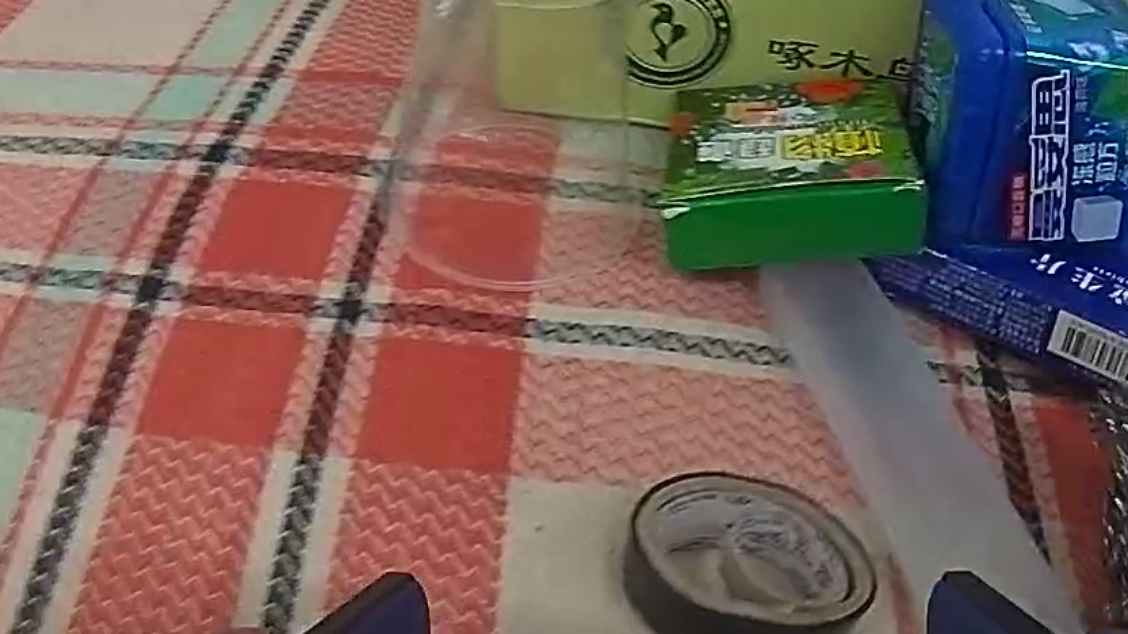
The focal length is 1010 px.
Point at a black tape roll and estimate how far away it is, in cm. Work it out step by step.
Pixel: (752, 572)
Opposite edges: (626, 548), (874, 598)
Size in the image = sqrt((874 - 626)^2 + (598 - 548)^2) = 253 px
Actual size ≈ 4.6 cm
Depth = focal length * actual size / size in the image = 1010 * 4.6 / 253 = 18.4 cm
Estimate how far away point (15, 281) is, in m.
0.210
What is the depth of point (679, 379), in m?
0.224
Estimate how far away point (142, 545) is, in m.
0.174
